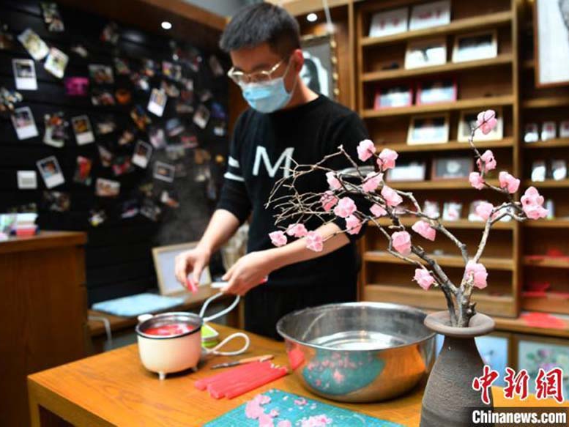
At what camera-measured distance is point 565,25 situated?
2348 mm

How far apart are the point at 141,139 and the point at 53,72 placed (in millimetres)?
650

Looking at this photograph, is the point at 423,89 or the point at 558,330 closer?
the point at 558,330

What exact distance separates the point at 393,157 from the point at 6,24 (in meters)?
2.44

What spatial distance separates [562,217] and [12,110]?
3.02 metres

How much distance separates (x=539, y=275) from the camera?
276 cm

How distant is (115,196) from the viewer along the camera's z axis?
2.90m

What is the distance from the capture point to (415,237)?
2.78m

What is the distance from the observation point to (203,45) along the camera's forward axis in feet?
11.3

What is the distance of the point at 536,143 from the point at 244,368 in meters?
2.19

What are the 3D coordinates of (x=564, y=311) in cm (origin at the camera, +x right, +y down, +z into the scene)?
(157, 55, 264)

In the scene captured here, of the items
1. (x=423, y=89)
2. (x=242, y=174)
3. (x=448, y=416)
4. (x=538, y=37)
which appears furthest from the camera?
(x=423, y=89)

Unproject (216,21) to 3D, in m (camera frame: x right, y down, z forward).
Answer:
(-0.46, -1.30, 3.22)

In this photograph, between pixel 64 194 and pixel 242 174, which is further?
pixel 64 194

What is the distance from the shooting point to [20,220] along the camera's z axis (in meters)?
2.07

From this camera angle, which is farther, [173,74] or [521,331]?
[173,74]

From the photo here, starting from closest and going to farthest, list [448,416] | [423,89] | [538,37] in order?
[448,416], [538,37], [423,89]

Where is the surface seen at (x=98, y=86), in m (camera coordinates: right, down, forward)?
(-1.10, -0.75, 2.81)

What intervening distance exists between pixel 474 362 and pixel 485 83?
2496mm

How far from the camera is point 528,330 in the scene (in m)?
2.54

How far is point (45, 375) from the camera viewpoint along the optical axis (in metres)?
1.22

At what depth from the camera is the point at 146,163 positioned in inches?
122

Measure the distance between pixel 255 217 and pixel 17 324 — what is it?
1114 millimetres
